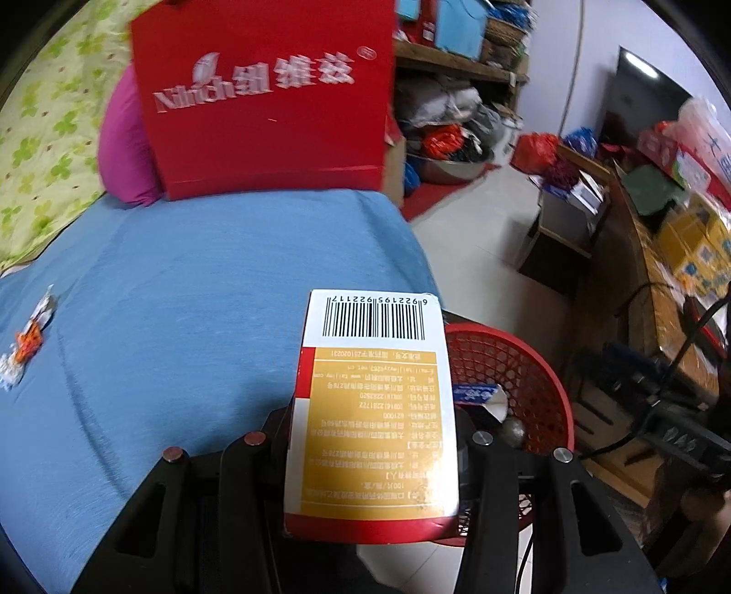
What's the depth of the point at 500,485 in this frame? Use a full sentence. -> In this image, the depth of the point at 500,485 is roughly 5.6 centimetres.
Depth comparison between the red paper bag at 265,96 and the point at 547,469: which is farther? Use a full sentence. -> Given the red paper bag at 265,96 and the point at 547,469, the farther one from the lens is the red paper bag at 265,96.
How far away from the viewer does the point at 274,192 sit? Use a full sentence. -> From the viewpoint of this photo, the point at 274,192 is 34.6 centimetres away.
